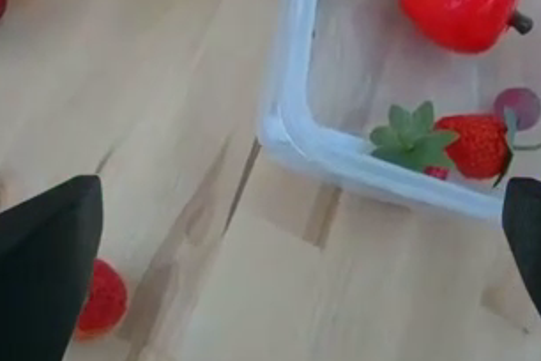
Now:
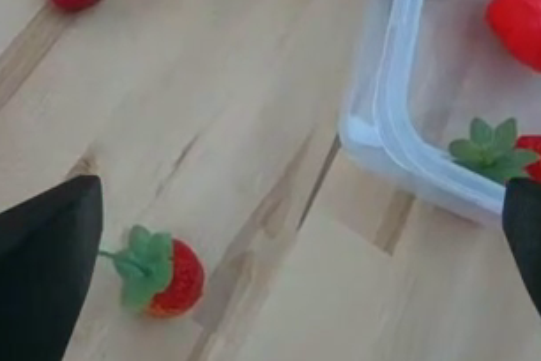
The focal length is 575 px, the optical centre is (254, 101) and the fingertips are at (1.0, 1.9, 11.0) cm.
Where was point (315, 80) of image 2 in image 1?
[230, 83]
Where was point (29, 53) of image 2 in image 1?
out of view
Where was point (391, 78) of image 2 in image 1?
[289, 77]
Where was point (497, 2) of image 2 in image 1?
out of view
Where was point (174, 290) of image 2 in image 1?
[95, 310]
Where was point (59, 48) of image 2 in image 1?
out of view
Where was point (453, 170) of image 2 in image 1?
[364, 161]
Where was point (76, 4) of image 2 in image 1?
out of view
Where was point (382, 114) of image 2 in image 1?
[286, 112]
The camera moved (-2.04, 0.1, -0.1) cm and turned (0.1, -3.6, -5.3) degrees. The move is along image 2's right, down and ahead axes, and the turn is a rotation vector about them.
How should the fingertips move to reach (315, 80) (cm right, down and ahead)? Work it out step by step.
Match in image 1: (230, 83)
Lens distortion: small
Without the rotation = (230, 83) rotated by (-0.1, 3.6, 5.3) degrees = (268, 84)
Shift in x = 268 - 315 = -47 px
Pixels from centre = 268 - 254 = 14 px
Depth = (focal length × move right - pixels from centre × move ahead) / shift = (575 × (-2.04) - 14 × (-0.1)) / (-47) = (-1173 - (-1.4)) / (-47) = -1171.6 / (-47) = 24.9 cm
Right of the camera = (x - centre x) × depth / focal length = (315 - 254) × 24.9 / 575 = 2.6 cm
Down from the camera = (y - centre y) × depth / focal length = (80 - 101) × 24.9 / 575 = -0.9 cm
From the fingertips = (right, down, depth) - fingertips = (2.6, -0.9, 24.9) - (1.0, 1.9, 11.0) = (1.6, -2.8, 13.9) cm
If I closed now, would that point be between the fingertips? no
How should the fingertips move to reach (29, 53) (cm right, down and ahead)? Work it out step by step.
Match in image 1: out of view, so can't triangulate
Estimated depth ≈ 20.9 cm
Right of the camera = (x - centre x) × depth / focal length = (29 - 254) × 20.9 / 575 = -8.2 cm
Down from the camera = (y - centre y) × depth / focal length = (53 - 101) × 20.9 / 575 = -1.7 cm
From the fingertips = (right, down, depth) - fingertips = (-8.2, -1.7, 20.9) - (1.0, 1.9, 11.0) = (-9.2, -3.6, 9.9) cm
If I closed now, would that point be between the fingertips? no
